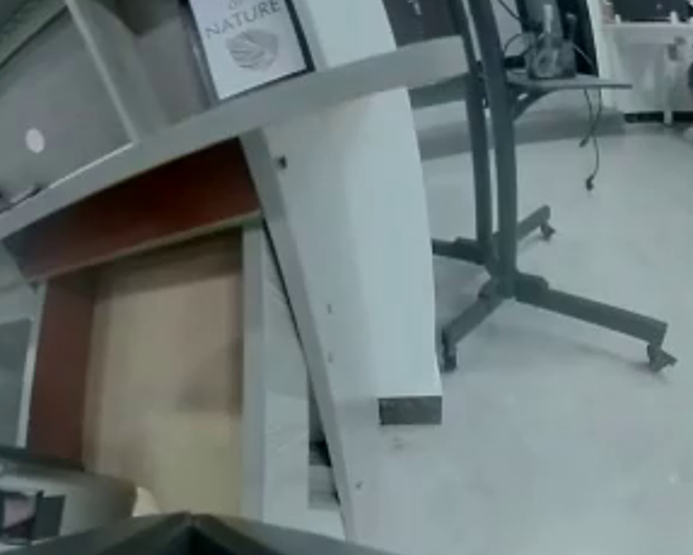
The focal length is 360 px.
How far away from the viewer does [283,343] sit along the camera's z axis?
0.199m

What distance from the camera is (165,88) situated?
494mm

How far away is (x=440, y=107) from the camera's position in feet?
9.567

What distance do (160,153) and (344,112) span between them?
1.450 ft

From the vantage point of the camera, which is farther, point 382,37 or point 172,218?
point 382,37

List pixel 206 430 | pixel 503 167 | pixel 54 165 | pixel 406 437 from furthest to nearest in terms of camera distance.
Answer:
pixel 503 167
pixel 406 437
pixel 54 165
pixel 206 430

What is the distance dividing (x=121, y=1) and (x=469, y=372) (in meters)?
1.057

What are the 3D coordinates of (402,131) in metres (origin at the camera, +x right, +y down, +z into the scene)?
(0.087, -0.209, 0.546)

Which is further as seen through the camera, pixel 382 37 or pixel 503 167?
pixel 503 167

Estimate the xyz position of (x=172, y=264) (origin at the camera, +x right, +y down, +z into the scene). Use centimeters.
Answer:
(-13.2, -1.4, 26.1)

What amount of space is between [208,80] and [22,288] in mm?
377

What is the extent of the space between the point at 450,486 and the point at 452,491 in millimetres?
11

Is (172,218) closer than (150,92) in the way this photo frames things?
Yes

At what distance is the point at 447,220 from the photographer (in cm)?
189.9

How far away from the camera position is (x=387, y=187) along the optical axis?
58.3cm

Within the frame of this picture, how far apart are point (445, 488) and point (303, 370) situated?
0.692m

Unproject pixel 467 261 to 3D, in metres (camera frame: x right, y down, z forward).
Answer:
(0.401, -0.055, 1.286)

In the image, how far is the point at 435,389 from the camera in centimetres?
80.6

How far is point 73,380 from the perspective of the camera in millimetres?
217

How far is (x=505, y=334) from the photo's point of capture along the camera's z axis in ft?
3.466

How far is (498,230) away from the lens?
40.46 inches

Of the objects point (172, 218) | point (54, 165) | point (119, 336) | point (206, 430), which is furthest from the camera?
point (54, 165)

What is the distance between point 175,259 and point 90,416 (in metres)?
0.148
